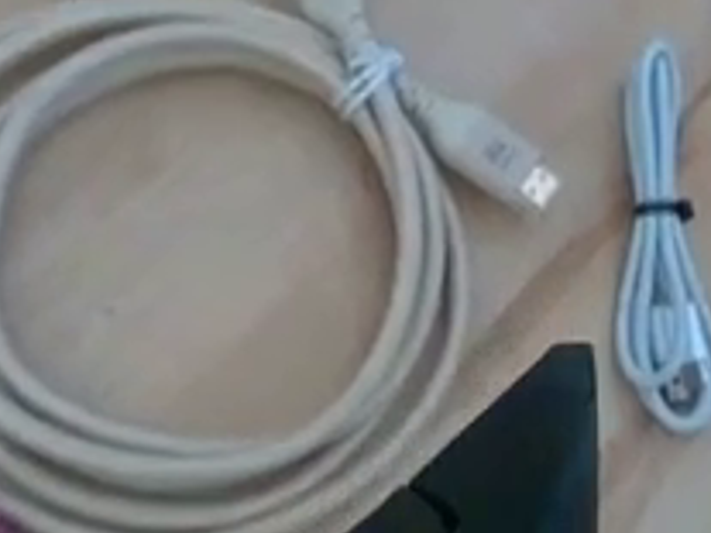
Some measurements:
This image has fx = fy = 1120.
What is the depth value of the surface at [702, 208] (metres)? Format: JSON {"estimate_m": 0.344}
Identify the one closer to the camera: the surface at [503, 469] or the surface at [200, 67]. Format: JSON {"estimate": "surface at [503, 469]"}
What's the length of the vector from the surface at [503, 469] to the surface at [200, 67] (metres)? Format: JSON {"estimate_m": 0.258}
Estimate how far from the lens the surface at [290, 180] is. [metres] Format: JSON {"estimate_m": 0.318}
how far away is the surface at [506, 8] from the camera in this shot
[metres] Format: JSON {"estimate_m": 0.347}
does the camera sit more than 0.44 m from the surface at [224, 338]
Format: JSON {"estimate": false}
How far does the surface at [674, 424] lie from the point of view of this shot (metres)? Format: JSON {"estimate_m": 0.315}
